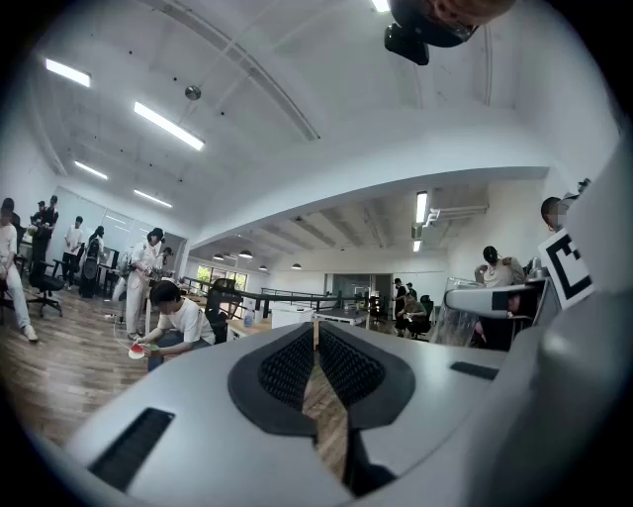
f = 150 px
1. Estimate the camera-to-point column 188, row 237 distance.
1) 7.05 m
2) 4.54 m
2)
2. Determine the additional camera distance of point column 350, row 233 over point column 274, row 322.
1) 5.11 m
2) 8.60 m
1)
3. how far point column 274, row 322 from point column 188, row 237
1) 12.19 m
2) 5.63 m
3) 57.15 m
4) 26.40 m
2)
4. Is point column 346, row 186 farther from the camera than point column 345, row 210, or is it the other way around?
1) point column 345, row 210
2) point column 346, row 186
1)
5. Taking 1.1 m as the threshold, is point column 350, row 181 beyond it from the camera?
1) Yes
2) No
1)
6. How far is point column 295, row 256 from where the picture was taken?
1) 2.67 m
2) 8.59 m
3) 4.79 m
2)
